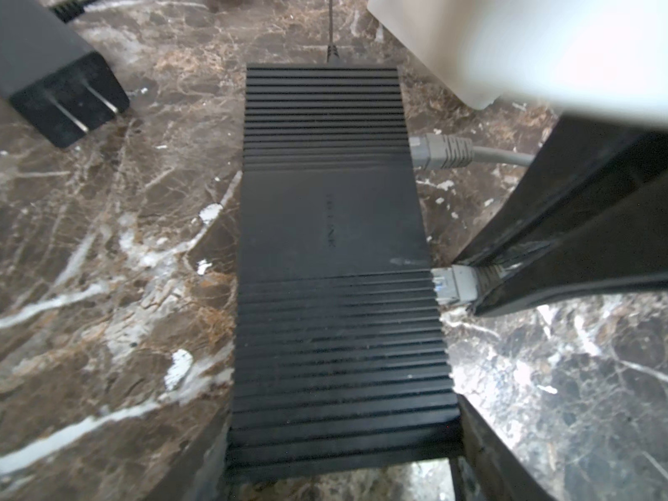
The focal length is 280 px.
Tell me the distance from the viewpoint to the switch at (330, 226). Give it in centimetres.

10.0 centimetres

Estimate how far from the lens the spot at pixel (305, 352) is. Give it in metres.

0.085 metres

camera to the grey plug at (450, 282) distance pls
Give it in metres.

0.104 metres

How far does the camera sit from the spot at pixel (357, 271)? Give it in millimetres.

94 millimetres

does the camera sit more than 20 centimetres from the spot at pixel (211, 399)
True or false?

false

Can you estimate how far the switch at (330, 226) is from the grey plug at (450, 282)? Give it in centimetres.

4.9 centimetres

